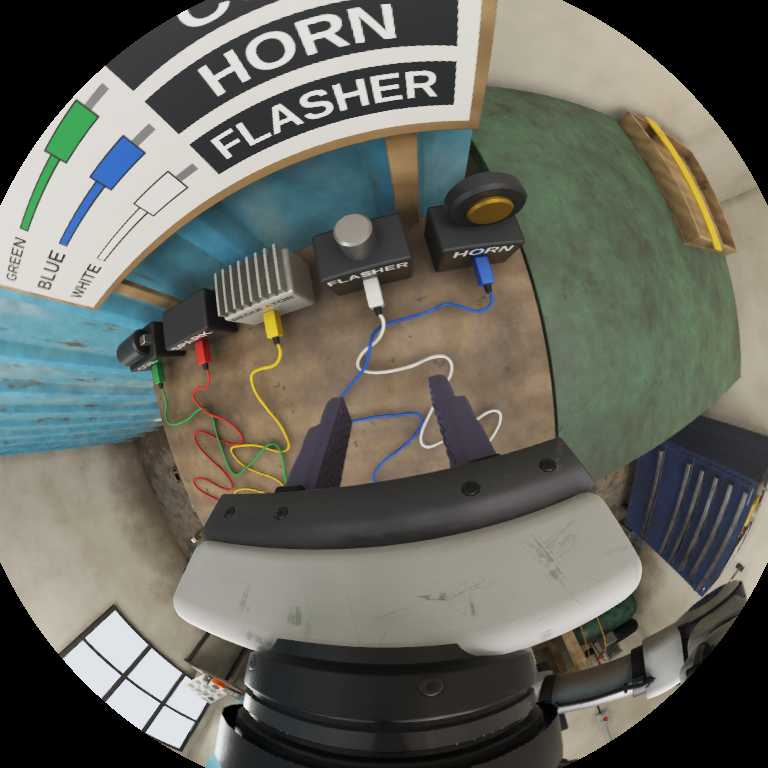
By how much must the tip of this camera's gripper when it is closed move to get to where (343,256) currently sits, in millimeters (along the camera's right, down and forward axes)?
(-37, -119, 46)

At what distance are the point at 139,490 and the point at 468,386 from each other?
2.520m

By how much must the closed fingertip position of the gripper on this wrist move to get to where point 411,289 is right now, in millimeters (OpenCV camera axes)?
(26, -109, 102)

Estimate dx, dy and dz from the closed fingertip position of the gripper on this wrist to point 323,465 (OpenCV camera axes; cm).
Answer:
(-2.8, 2.3, -5.3)

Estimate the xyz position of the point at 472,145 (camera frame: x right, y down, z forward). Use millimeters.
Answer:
(122, -328, 226)

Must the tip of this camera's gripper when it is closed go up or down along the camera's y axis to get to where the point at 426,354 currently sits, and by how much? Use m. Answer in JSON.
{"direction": "up", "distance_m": 0.041}

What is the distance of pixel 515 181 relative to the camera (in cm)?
12.2

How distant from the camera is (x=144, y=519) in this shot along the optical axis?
1.227 m

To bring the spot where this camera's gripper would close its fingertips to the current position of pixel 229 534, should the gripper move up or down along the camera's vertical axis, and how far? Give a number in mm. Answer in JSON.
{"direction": "down", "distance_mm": 33}

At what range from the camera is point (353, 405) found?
0.900 feet

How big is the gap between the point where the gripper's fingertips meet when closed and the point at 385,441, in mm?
134

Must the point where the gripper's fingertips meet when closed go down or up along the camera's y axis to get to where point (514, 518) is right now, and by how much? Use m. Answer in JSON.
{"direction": "down", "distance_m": 0.019}

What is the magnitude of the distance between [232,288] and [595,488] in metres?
1.834

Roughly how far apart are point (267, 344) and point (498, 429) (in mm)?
282

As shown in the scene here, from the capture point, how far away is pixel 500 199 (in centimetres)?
13.5

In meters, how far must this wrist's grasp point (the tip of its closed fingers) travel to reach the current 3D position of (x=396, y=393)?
0.117

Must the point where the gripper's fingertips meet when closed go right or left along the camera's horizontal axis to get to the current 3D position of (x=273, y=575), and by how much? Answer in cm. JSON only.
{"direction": "left", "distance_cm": 2.7}

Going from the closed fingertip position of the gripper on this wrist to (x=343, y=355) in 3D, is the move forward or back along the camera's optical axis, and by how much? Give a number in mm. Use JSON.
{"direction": "forward", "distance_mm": 116}

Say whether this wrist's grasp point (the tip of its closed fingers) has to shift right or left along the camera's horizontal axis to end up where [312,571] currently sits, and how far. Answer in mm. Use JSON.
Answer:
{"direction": "left", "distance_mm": 18}

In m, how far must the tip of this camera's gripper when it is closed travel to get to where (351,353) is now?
0.129
